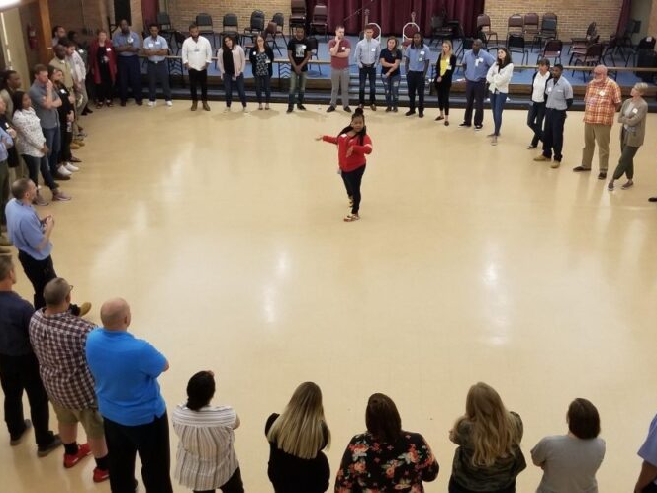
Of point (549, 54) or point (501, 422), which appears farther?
point (549, 54)

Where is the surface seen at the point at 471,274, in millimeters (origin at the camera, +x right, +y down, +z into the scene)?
(1321, 260, 6856)

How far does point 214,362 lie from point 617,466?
2.85 m

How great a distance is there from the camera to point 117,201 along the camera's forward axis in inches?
336

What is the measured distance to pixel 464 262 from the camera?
708cm

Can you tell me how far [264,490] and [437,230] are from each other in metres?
4.11

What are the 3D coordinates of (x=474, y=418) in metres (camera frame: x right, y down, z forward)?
(0.63, 0.74, 3.19)

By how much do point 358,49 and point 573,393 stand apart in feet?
27.0

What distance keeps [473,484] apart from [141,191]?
6.42 meters

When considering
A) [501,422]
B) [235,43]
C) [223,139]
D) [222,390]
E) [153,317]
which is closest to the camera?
[501,422]

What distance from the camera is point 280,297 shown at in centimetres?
644

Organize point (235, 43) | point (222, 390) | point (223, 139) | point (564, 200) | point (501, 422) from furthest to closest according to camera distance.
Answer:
point (235, 43) → point (223, 139) → point (564, 200) → point (222, 390) → point (501, 422)

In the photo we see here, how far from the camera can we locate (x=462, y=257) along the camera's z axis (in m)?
7.19

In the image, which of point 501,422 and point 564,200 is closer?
point 501,422

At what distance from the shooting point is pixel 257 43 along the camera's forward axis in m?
12.0

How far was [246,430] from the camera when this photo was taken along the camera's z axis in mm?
4807

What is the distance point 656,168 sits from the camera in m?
9.76

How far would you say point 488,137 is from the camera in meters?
11.1

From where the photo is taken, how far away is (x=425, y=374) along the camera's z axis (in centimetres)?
538

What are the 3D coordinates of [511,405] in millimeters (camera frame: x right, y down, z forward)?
(1243, 1081, 5041)

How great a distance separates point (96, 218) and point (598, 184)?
19.4 ft

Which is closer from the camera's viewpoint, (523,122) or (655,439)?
(655,439)

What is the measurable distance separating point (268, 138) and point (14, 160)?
399 cm
